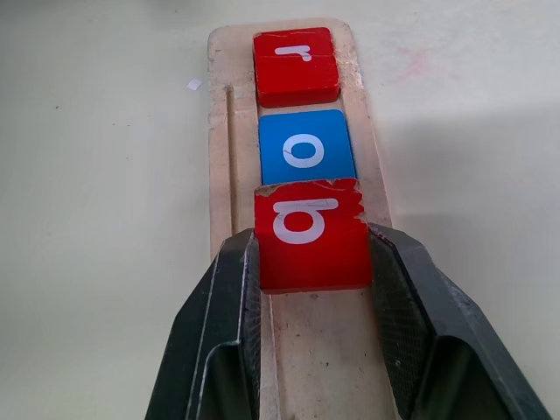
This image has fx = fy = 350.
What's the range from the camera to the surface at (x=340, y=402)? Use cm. 9.4 centimeters
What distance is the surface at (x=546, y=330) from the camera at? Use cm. 10.2 centimeters
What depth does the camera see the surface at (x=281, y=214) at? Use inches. 3.7 inches
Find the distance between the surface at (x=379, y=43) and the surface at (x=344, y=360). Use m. 0.122 meters
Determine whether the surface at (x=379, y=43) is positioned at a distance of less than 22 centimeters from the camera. Yep
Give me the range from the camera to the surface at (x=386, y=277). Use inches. 3.1 inches
